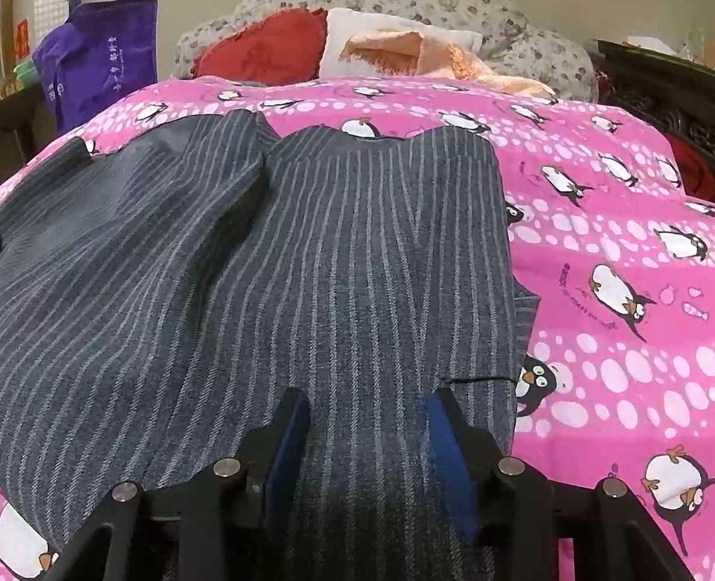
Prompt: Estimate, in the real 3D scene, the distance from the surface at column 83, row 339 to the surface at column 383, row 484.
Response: approximately 13.3 cm

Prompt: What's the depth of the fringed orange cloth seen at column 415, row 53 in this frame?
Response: approximately 63.0 cm

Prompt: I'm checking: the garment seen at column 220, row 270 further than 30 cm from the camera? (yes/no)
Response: no

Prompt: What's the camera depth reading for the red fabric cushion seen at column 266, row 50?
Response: approximately 76.1 cm

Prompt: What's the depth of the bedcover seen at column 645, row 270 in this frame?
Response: approximately 19.8 cm

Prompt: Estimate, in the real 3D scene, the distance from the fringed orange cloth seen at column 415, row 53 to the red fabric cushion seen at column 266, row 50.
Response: approximately 40.3 cm

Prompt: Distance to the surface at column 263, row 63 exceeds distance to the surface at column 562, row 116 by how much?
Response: approximately 40.3 cm

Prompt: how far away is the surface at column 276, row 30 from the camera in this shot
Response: approximately 75.2 cm

